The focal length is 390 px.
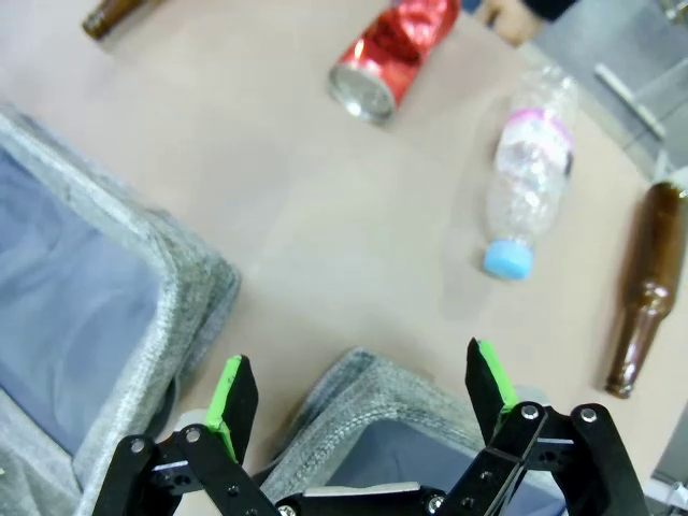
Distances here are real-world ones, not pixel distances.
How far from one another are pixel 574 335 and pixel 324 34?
0.312m

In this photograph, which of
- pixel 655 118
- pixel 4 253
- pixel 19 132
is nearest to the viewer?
pixel 19 132

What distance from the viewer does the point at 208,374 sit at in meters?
0.238

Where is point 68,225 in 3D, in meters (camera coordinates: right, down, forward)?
(-0.193, -0.029, 0.226)

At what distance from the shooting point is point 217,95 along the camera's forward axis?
0.256 m

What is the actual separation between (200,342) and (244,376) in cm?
12.0

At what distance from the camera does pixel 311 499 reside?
0.078 m

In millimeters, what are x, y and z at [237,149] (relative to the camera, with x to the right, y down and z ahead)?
(-73, -80, 255)

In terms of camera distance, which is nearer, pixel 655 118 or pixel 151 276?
pixel 151 276

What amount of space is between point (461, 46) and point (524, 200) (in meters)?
0.154

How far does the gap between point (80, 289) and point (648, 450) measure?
1.722 feet

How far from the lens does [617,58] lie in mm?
1149

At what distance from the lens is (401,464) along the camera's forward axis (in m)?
0.243

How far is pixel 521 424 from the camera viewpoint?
8.9 centimetres

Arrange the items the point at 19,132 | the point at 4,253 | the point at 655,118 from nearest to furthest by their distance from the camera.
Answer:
the point at 19,132
the point at 4,253
the point at 655,118

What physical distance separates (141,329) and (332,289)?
0.129 m

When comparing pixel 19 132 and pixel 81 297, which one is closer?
pixel 19 132

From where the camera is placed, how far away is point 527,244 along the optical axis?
23.9 centimetres

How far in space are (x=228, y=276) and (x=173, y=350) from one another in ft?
0.273

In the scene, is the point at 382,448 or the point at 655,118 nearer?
the point at 382,448

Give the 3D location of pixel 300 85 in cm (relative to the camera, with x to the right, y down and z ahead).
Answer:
(-3.2, -13.2, 26.5)

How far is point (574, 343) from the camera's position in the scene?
0.904 feet

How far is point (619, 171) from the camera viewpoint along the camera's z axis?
0.985 ft
